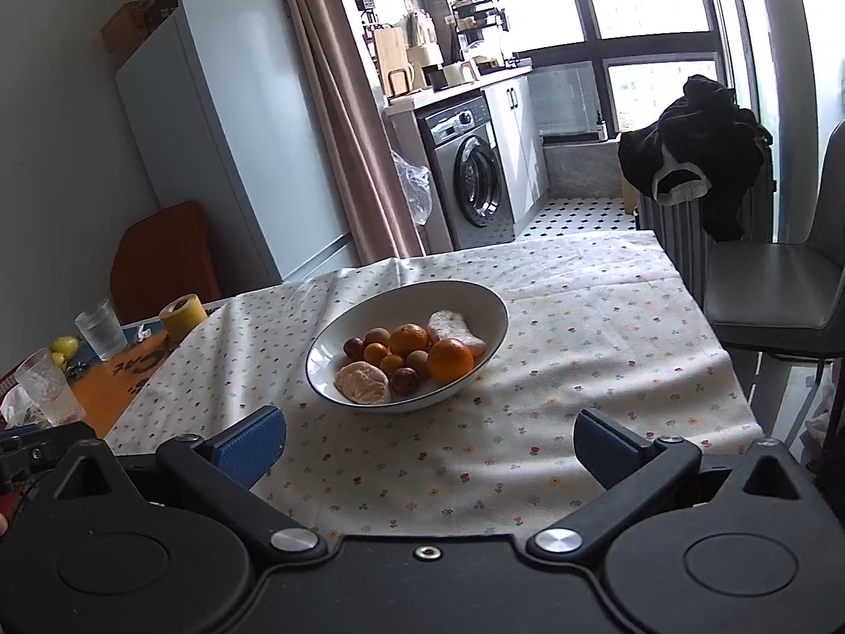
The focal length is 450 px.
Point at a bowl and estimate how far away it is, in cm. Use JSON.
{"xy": [413, 303], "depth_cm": 51.6}
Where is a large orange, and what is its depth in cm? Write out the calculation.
Location: (449, 357)
Endpoints: (428, 372), (467, 347)
Size in pixels = √((467 − 428)² + (372 − 347)²) = 46 px
Physical size ≈ 4.1 cm
Distance = focal length × physical size / size in pixels = 450 × 4.1 / 46 = 40.1 cm
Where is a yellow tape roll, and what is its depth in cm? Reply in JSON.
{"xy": [184, 314], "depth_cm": 67.5}
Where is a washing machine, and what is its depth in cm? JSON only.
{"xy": [456, 134], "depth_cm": 190.1}
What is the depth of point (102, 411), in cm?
54.3
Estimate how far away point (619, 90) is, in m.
2.408
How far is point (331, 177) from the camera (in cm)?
136.6
